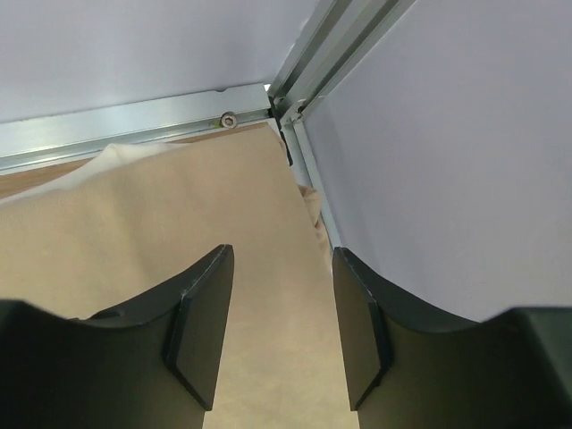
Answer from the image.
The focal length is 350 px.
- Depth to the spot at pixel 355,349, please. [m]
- About 0.104 m
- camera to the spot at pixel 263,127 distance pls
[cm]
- About 25.0 cm
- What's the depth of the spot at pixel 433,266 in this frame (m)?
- About 0.198 m
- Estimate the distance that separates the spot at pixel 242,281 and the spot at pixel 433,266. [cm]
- About 11.3 cm
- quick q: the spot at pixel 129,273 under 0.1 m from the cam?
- No
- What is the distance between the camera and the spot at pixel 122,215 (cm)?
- About 20.3 cm
